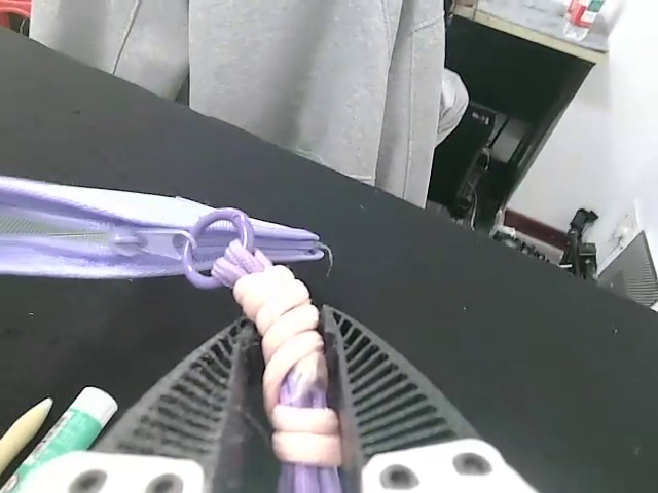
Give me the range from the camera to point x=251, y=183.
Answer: 15.9 inches
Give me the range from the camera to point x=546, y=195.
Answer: 62.1 inches
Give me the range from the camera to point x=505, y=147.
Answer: 55.7 inches
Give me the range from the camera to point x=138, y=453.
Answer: 3.1 inches
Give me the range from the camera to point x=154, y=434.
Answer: 3.3 inches
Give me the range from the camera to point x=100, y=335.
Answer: 10.8 inches
